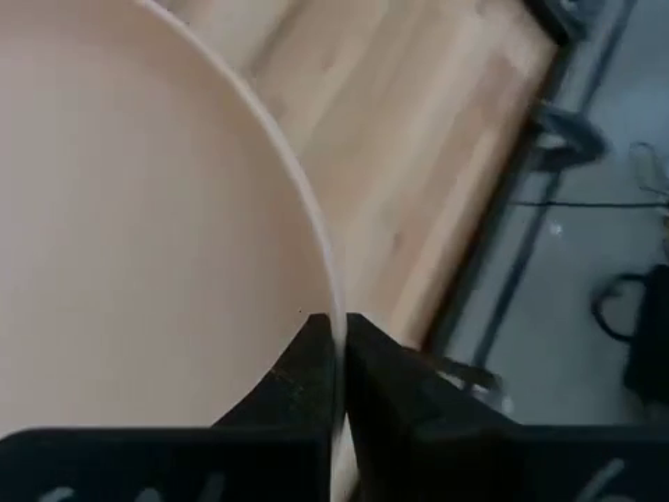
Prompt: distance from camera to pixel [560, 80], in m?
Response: 0.465 metres or so.

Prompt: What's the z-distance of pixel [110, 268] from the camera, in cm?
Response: It's about 12.5 centimetres away.

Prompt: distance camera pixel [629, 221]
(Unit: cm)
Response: Pixel [629, 221] sits about 197.2 centimetres away.

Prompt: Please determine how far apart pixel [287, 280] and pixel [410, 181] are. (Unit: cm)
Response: It's about 28.2 centimetres.

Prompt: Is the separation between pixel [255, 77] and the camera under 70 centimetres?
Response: Yep.

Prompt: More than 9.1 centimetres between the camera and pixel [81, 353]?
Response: Yep.

